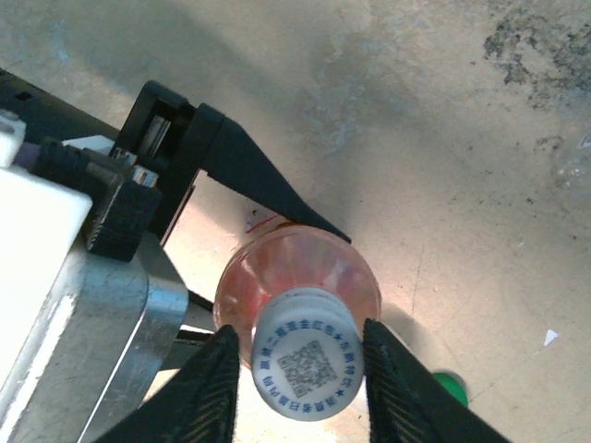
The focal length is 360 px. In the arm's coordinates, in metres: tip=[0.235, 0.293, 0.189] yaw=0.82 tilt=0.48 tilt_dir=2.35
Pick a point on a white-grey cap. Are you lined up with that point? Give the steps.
White-grey cap: pixel (307, 366)
Spot straight below the gripper: (301, 342)
Gap right in the picture ≈ 0.001 m
Gap up in the picture ≈ -0.004 m
Picture right, in the arm's axes = (cos(yaw), sin(yaw)) = (cos(0.82), sin(0.82)) = (0.682, 0.731)
Picture up, in the arm's axes = (-sin(yaw), cos(yaw)) = (-0.731, 0.682)
Move = gap right × picture right + gap up × picture up = 0.001 × (0.682, 0.731) + (-0.004) × (-0.731, 0.682) = (0.004, -0.002) m
New position = tip + move = (0.235, 0.293) + (0.004, -0.002) = (0.239, 0.291) m
Length of the move = √(0.004² + (-0.002)²) = 0.004 m
Lined up (within 0.02 m)? 0.004 < 0.02, so yes
